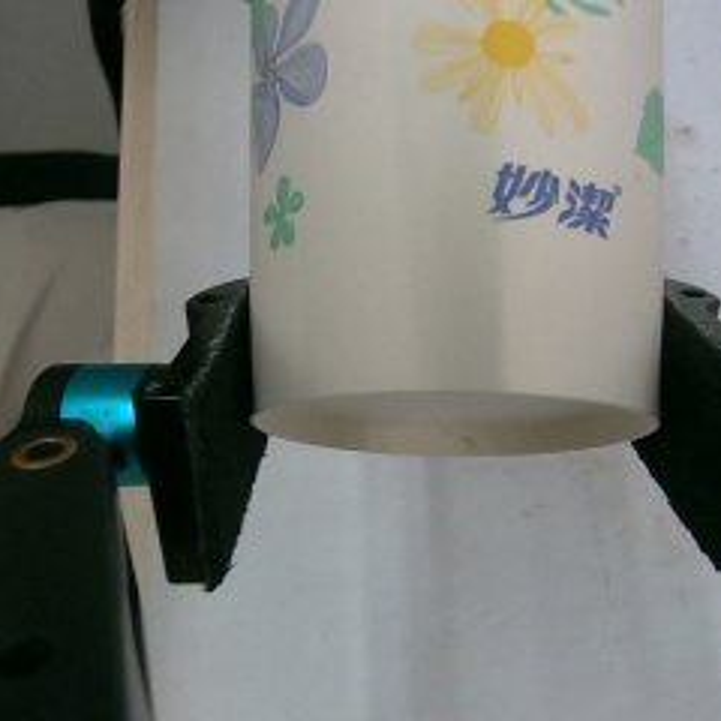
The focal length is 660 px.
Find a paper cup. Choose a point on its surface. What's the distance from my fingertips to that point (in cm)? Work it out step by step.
Where the fingertips would meet: pixel (444, 398), depth ≈ 11.2 cm
Paper cup: pixel (458, 118), depth ≈ 7.5 cm
Ahead = object depth − fingertip depth = 7.5 − 11.2 = -3.7 cm
Right of the fingertips ≈ -0.1 cm
Down from the fingertips ≈ -3.4 cm
Distance = √(ahead² + right² + down²) = √((-3.7)² + (-0.1)² + (-3.4)²) = 5.0 cm
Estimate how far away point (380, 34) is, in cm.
7.6
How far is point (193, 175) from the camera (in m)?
0.248
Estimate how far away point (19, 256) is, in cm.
38.5
